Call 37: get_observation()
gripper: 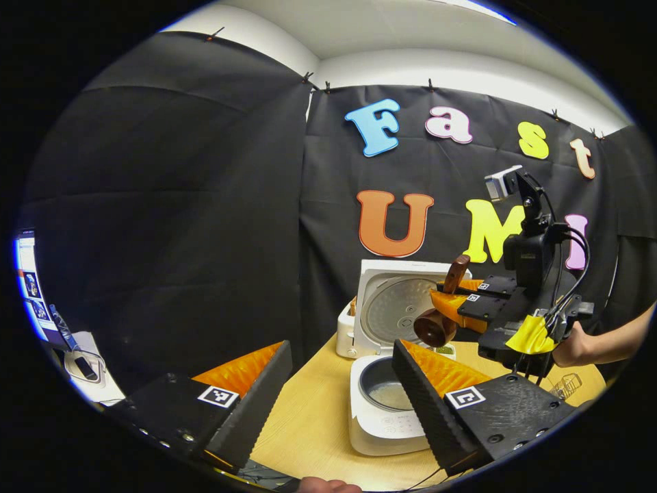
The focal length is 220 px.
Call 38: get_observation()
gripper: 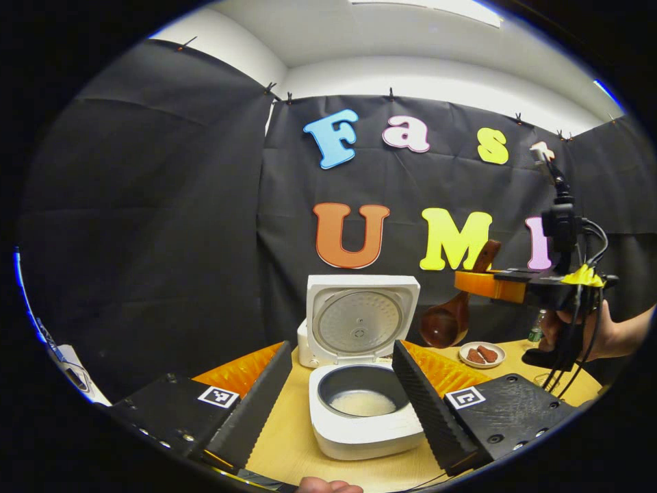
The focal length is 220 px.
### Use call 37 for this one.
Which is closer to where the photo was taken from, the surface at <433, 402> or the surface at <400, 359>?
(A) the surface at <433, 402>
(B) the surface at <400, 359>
A

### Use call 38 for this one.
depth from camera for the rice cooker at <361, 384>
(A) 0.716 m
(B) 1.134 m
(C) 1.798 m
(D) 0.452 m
D

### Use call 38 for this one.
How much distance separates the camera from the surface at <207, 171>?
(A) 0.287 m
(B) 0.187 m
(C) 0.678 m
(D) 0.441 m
C

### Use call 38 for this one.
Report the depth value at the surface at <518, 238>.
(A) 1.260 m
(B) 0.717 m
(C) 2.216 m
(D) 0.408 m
B

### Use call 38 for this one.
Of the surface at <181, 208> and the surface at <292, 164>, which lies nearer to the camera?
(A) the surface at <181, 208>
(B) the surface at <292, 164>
A

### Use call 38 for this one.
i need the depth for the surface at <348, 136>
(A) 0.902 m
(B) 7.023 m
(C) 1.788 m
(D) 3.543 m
A

